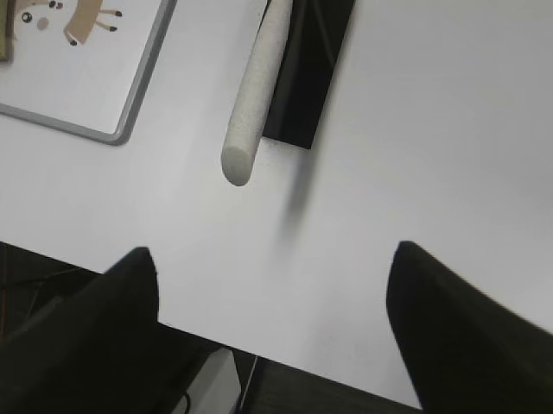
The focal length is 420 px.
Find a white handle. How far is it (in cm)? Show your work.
Location: (251, 111)
Edge pixels: (240, 86), (272, 95)
Size in pixels = sqrt((272 - 240)^2 + (95 - 86)^2) = 33 px
Physical size ≈ 2.0 cm
Depth = focal length * physical size / size in pixels = 420 * 2.0 / 33 = 25.5 cm
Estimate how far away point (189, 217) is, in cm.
38.1
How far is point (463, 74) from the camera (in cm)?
39.2
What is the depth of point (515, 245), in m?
0.374
